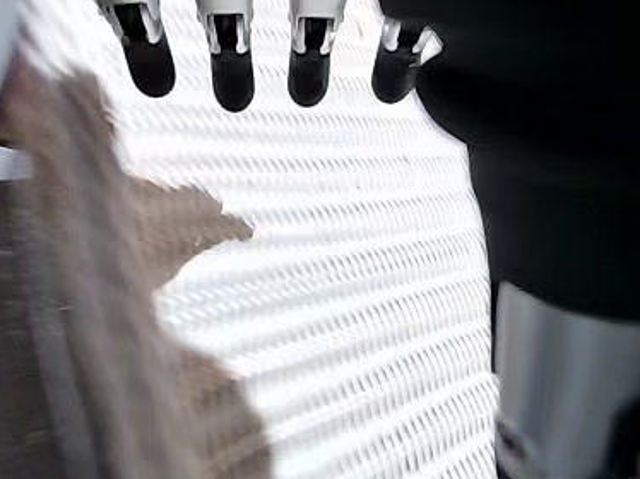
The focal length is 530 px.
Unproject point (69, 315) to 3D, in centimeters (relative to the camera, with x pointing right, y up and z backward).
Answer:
(-8.7, -2.7, -17.7)

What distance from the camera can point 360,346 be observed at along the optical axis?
0.261m

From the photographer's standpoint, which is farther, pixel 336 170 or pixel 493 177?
pixel 336 170

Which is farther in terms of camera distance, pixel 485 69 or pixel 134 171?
pixel 134 171

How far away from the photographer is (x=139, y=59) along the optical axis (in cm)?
14.3

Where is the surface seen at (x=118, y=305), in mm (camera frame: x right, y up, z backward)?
(-70, -23, -180)

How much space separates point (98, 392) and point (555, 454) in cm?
14.3

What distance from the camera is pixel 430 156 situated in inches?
13.70

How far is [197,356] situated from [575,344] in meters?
0.166

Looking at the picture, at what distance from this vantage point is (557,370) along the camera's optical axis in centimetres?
7.2

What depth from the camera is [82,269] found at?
178 mm

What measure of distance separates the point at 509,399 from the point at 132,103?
7.99 inches

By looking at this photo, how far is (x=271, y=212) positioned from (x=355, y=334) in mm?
71

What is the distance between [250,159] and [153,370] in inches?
4.64

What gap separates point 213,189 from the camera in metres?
0.240

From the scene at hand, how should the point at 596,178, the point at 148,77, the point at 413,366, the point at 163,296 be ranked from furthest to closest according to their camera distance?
the point at 413,366
the point at 163,296
the point at 148,77
the point at 596,178

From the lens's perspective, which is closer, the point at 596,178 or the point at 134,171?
the point at 596,178

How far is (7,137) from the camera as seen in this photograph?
18.6 cm

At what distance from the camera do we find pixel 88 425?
0.171m

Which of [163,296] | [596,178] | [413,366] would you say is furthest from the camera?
[413,366]

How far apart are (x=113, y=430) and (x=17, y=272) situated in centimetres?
6.4

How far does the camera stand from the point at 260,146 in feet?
0.868

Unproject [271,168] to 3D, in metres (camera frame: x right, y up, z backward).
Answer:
(-0.025, 0.035, -0.265)
